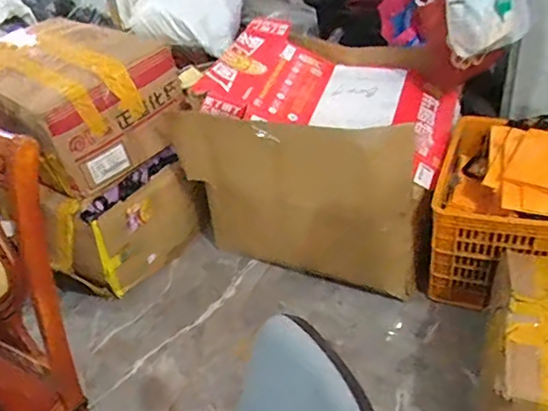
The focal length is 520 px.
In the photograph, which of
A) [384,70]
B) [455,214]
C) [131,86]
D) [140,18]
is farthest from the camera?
[140,18]

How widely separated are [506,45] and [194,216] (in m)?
1.278

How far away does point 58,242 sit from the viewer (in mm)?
1625

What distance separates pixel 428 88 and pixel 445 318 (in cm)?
87.4

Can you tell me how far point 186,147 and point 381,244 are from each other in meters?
0.700

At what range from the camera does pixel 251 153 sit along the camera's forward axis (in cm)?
155.0

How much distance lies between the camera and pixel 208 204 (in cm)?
198.9

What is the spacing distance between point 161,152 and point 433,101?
0.941 metres

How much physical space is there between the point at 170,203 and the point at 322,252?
0.662 metres

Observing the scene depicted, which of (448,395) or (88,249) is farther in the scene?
(88,249)

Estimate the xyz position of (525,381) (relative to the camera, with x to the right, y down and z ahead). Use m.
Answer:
(0.517, 0.363, 1.069)

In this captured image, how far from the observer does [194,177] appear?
1.782 meters

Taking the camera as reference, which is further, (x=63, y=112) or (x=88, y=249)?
(x=88, y=249)

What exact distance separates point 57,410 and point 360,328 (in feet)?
3.263

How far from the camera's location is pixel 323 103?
1.936 m

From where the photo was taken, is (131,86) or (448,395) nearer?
(448,395)

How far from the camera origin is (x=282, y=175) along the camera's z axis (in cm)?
155.1

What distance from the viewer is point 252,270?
6.026 ft

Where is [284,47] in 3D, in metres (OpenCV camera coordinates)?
(0.041, -0.591, 1.939)

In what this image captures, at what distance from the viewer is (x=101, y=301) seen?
1786mm

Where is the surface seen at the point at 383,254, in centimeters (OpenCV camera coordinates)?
(34.3, 15.2, 162.5)

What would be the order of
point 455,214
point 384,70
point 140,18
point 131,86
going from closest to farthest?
point 455,214 < point 131,86 < point 384,70 < point 140,18

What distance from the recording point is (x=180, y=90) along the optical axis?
1724 millimetres
